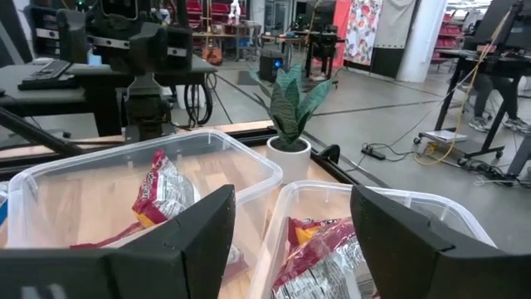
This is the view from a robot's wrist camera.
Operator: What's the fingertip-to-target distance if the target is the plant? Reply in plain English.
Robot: From the fingertips, the distance to the plant comes to 16.7 inches.
